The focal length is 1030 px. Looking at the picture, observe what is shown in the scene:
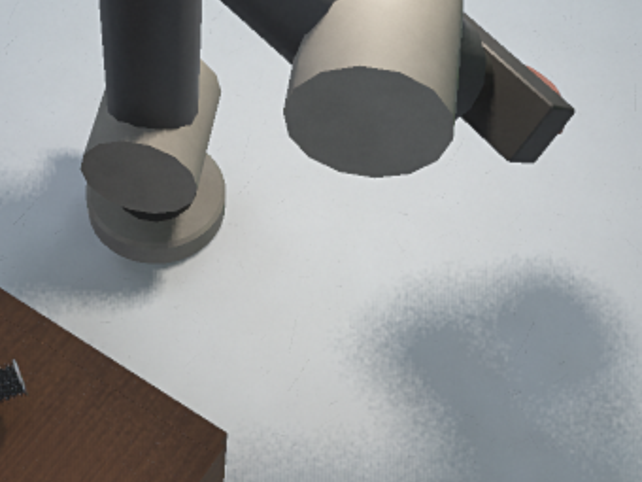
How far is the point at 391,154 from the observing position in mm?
643

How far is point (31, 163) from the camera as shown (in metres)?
1.04

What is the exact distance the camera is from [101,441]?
654 mm

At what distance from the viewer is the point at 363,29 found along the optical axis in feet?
1.96

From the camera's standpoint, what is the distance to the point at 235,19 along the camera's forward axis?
118.1cm

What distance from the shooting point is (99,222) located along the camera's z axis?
978 mm
